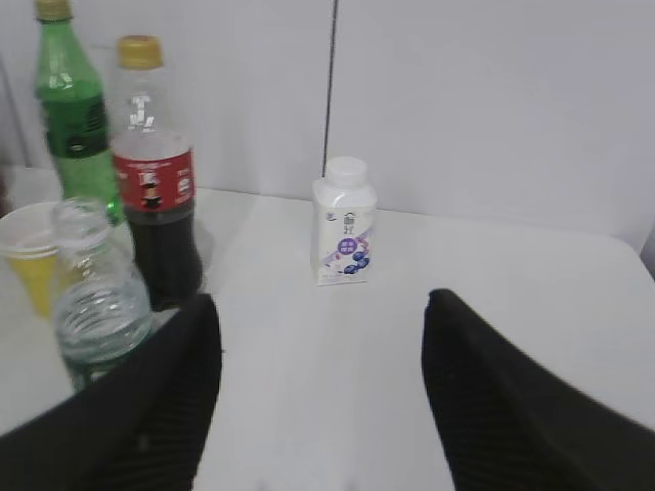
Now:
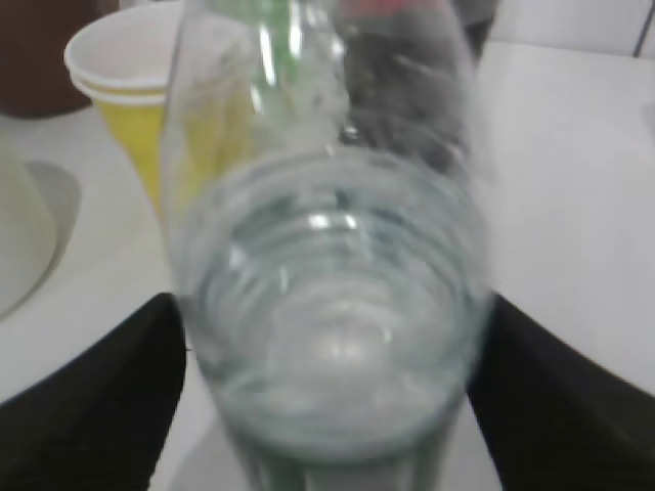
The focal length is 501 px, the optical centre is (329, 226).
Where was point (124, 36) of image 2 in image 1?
[22, 221]
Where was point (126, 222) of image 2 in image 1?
[21, 311]
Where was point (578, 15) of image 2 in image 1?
[284, 181]
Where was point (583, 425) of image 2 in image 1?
on the gripper
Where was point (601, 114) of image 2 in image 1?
[283, 235]
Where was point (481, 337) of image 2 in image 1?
on the gripper
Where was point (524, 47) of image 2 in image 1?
[258, 198]
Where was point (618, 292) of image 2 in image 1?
[257, 316]
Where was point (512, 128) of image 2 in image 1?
[237, 246]
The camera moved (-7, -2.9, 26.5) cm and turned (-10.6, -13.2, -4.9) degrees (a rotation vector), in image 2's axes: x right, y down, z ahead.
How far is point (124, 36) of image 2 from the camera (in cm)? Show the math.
Same point in image 1: (22, 221)
Lens distortion: small
Without the rotation = (22, 221) rotated by (10.6, 13.2, 4.9) degrees = (164, 113)
Disparity in y = 113 − 36 = 77 px
Pixels from centre = 113 − 226 = -113 px
Depth = (focal length × move down − pixels from centre × move ahead) / disparity = (501 × (-2.9) − (-113) × 26.5) / 77 = (-1452.9 − (-2994.5)) / 77 = 1541.6 / 77 = 20.0 cm
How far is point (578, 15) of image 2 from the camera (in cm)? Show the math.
Same point in image 1: (284, 181)
Lens distortion: small
Without the rotation = (284, 181) rotated by (10.6, 13.2, 4.9) degrees = (409, 85)
Disparity in x = 409 − 578 = -169 px
Pixels from centre = 409 − 329 = 80 px
Depth = (focal length × move right − pixels from centre × move ahead) / disparity = (501 × (-7) − 80 × 26.5) / (-169) = (-3507 − 2120) / (-169) = -5627 / (-169) = 33.3 cm
